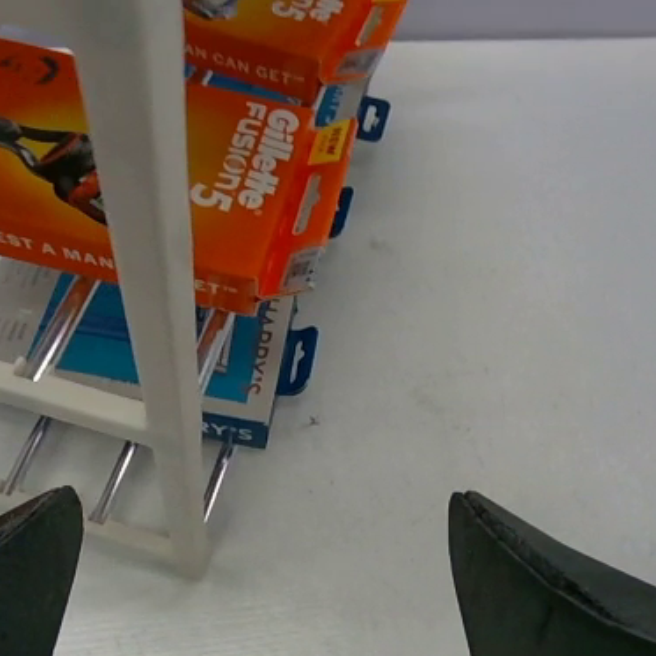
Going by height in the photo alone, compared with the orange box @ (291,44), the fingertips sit lower.
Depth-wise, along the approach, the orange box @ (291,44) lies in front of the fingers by 0.263 metres.
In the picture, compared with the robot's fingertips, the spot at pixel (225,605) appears lower.
